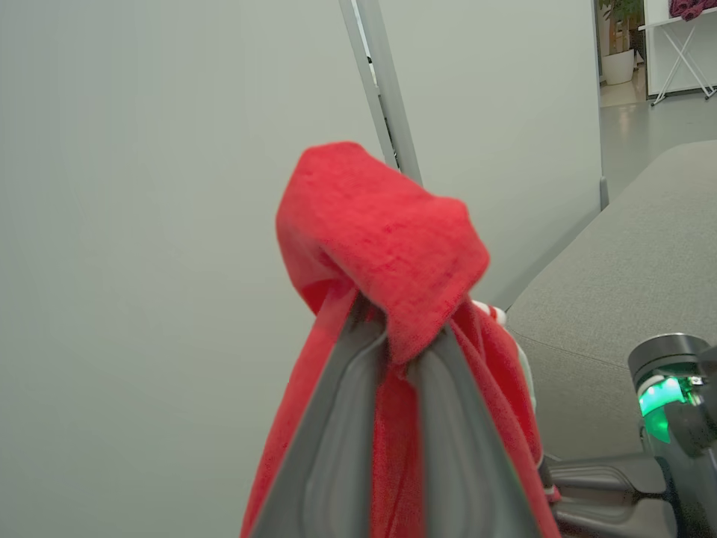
How far do you reckon pixel (538,331) is from pixel (151,245) (cm)?
=> 59.0
Tell me how far it is between pixel (482,154) and pixel (47,121). Report lengths in cm.
=> 83.6
Need depth of pixel (47,121) from the camera. Report lengths in cm.
=> 41.8
How far is pixel (1,198) from where the picture was taken (cm)?
=> 40.8
Please tell me the depth of pixel (151,245) as seen from the camera. Report lengths in cm.
=> 51.1
